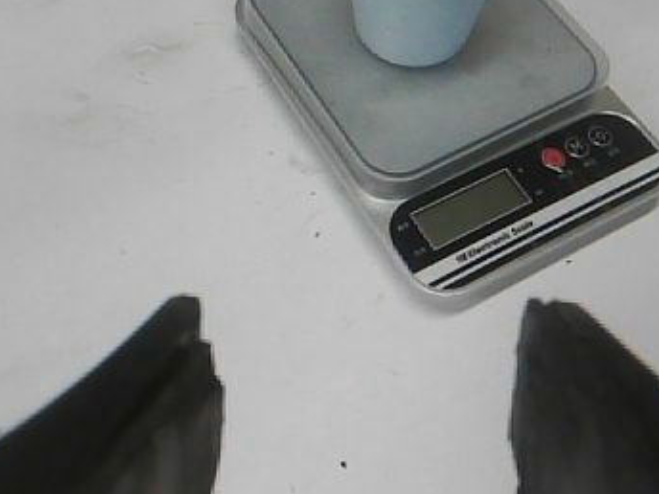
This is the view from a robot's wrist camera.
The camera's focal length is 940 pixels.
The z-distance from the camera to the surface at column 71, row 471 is 82 mm.
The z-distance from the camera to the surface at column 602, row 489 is 95 mm.
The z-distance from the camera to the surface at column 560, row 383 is 107 mm.
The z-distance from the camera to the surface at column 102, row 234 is 433 mm.
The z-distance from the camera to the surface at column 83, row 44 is 487 mm.
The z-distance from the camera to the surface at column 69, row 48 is 485 mm.
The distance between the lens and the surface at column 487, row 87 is 436 mm.
